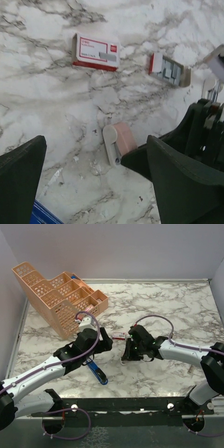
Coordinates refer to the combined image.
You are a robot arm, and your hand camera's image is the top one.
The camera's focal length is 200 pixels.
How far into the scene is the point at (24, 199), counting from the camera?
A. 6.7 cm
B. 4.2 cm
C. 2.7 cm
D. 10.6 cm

D

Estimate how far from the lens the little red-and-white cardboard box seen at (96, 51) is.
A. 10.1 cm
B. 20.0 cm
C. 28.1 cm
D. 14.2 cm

C

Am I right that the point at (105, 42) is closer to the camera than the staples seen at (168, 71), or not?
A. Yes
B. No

A

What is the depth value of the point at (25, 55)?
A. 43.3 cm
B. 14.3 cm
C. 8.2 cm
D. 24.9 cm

D

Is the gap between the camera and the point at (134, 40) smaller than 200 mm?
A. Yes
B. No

B

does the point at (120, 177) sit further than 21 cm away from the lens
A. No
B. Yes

B

